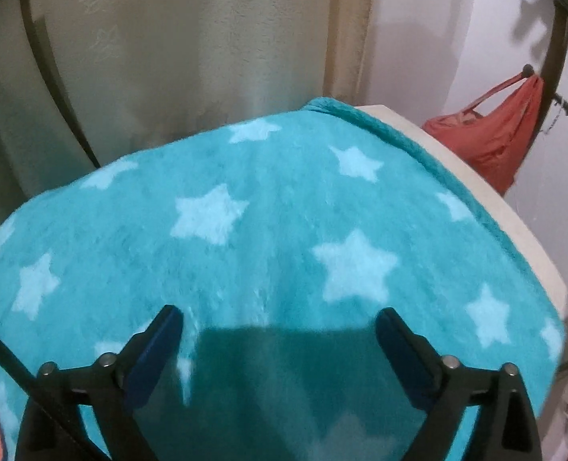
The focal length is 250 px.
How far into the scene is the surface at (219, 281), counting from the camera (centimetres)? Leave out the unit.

12.5

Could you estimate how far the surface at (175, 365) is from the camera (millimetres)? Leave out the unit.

95

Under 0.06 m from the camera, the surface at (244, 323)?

No

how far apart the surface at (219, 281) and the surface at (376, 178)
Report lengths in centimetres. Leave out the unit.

14.4

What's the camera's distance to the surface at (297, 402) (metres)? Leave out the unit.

0.091

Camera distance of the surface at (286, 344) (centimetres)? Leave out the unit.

10.8

